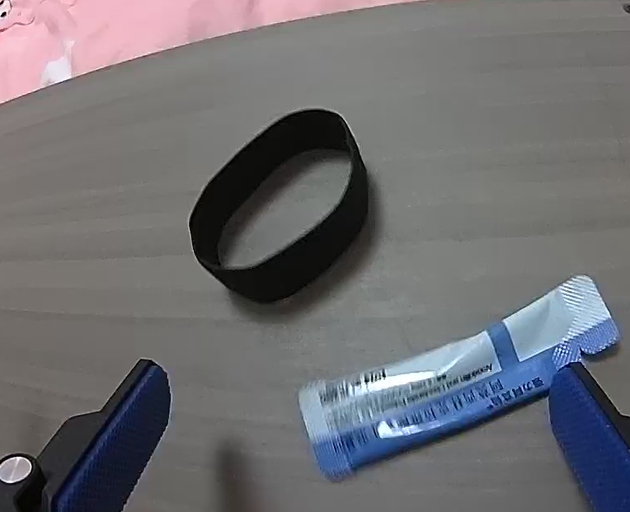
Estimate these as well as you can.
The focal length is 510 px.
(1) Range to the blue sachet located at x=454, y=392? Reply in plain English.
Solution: The blue sachet located at x=454, y=392 appears at a camera distance of 11.9 cm.
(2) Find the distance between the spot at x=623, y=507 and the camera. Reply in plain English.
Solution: The camera sees the spot at x=623, y=507 at a depth of 7.0 cm.
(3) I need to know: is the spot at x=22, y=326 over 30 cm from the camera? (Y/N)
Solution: N
